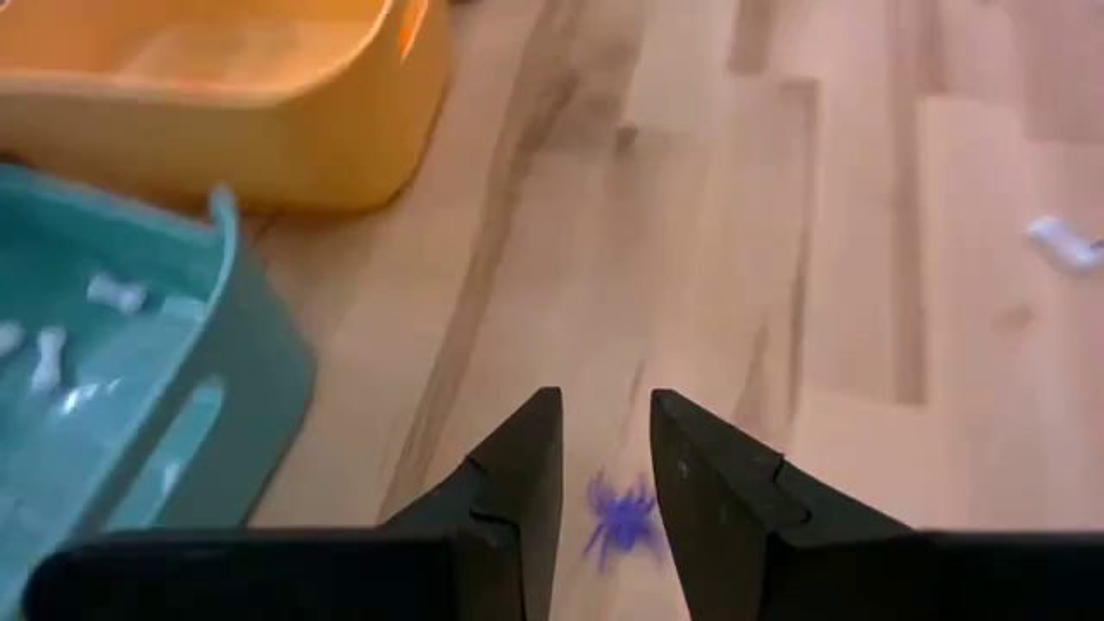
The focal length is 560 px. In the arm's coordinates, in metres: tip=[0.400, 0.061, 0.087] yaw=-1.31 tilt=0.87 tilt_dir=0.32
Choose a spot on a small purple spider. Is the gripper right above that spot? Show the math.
Small purple spider: at (627, 526)
Spot straight below the gripper: (605, 504)
Gap right in the image ≈ 0.006 m
Gap up in the image ≈ -0.007 m
Image right, in the arm's axes = (cos(yaw), sin(yaw)) = (cos(-1.31), sin(-1.31)) = (0.258, -0.966)
Image up, in the arm's axes = (-sin(yaw), cos(yaw)) = (0.966, 0.258)
Move = gap right × image right + gap up × image up = 0.006 × (0.258, -0.966) + (-0.007) × (0.966, 0.258) = (-0.005, -0.008) m
New position = tip + move = (0.400, 0.061) + (-0.005, -0.008) = (0.395, 0.053) m
Length of the move = √((-0.005)² + (-0.008)²) = 0.009 m
Lined up (within 0.02 m)? 0.009 < 0.02, so yes
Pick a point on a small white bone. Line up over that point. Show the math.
Small white bone: at (52, 337)
Spot straight below the gripper: (605, 504)
Gap right in the image ≈ -0.221 m
Gap up in the image ≈ 0.065 m
Image right, in the arm's axes = (cos(yaw), sin(yaw)) = (cos(-1.31), sin(-1.31)) = (0.258, -0.966)
Image up, in the arm's axes = (-sin(yaw), cos(yaw)) = (0.966, 0.258)
Move = gap right × image right + gap up × image up = -0.221 × (0.258, -0.966) + 0.065 × (0.966, 0.258) = (0.006, 0.230) m
New position = tip + move = (0.400, 0.061) + (0.006, 0.230) = (0.406, 0.291) m
Length of the move = √(0.006² + 0.230²) = 0.230 m
Lined up before the move (within 0.02 m)? 0.230 ≥ 0.02, so no
